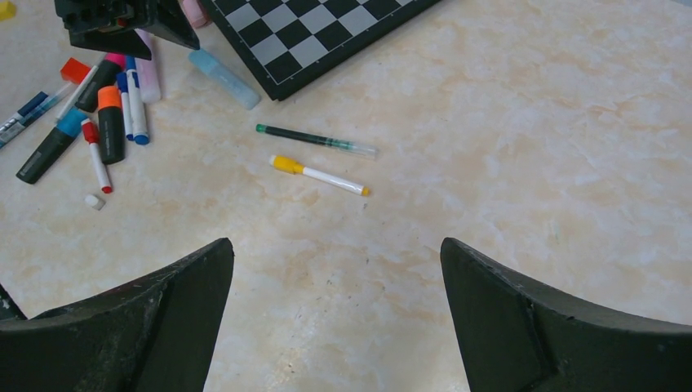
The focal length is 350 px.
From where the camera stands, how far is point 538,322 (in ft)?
0.251

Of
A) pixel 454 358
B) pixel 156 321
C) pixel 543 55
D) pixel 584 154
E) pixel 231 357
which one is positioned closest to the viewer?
pixel 156 321

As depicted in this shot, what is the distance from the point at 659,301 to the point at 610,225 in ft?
0.231

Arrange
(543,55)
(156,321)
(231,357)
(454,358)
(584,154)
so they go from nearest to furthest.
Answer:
(156,321) < (454,358) < (231,357) < (584,154) < (543,55)

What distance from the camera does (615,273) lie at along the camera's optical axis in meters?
0.306

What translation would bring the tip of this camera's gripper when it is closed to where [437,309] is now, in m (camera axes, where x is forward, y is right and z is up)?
(0.166, 0.086, -0.078)

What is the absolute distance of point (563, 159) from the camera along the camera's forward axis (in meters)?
0.349

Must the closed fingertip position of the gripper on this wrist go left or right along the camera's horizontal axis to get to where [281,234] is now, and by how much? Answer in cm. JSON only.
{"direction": "left", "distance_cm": 6.2}

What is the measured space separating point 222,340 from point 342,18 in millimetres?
383

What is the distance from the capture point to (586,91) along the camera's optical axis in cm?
37.3

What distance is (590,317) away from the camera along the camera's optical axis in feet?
0.235

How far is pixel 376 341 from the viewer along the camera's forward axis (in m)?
0.312

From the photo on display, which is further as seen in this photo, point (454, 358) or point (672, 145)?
point (672, 145)

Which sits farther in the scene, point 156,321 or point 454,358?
point 454,358

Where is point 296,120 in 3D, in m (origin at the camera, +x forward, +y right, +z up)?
(0.409, -0.057, 0.090)

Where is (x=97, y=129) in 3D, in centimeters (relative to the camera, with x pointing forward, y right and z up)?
(44.0, -31.4, 8.7)

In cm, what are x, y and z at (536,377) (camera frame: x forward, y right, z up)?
(7.7, 4.2, -4.0)

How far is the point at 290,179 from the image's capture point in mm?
382

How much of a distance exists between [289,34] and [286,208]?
0.720 feet

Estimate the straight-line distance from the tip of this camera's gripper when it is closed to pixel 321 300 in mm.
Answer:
199

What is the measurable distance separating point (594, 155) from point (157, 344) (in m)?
0.399

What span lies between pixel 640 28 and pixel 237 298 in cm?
52.6

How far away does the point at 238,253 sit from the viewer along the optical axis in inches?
14.15

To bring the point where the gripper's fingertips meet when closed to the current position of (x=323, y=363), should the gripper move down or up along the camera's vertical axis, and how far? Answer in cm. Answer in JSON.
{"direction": "down", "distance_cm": 12.6}

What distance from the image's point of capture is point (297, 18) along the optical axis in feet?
1.437

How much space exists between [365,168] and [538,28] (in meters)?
0.266

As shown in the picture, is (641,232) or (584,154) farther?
(584,154)
